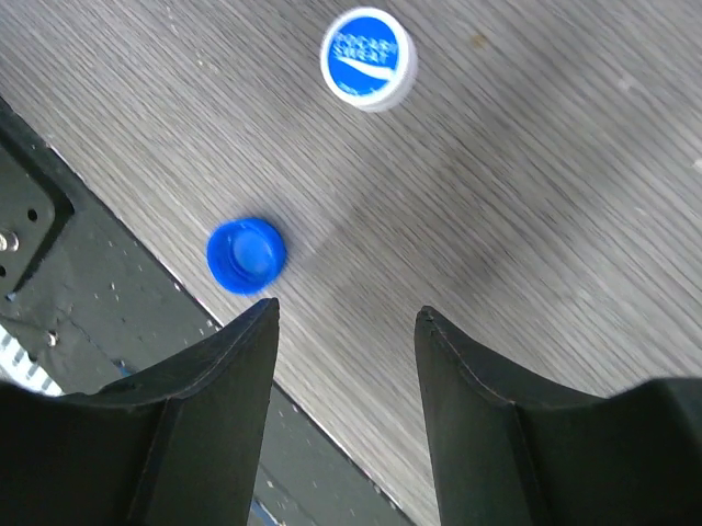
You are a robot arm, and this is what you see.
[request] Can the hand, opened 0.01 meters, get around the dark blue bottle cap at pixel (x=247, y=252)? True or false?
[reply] false
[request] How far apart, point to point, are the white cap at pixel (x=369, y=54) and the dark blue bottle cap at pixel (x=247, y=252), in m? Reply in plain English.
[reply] Straight-line distance, the white cap at pixel (x=369, y=54) to the dark blue bottle cap at pixel (x=247, y=252): 0.089 meters.
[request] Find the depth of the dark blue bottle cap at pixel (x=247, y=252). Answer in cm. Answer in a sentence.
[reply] Along the camera's viewing axis, the dark blue bottle cap at pixel (x=247, y=252) is 17.8 centimeters out.
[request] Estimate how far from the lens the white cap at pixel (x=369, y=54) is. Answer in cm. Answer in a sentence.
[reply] Measured from the camera, the white cap at pixel (x=369, y=54) is 13.6 centimeters away.
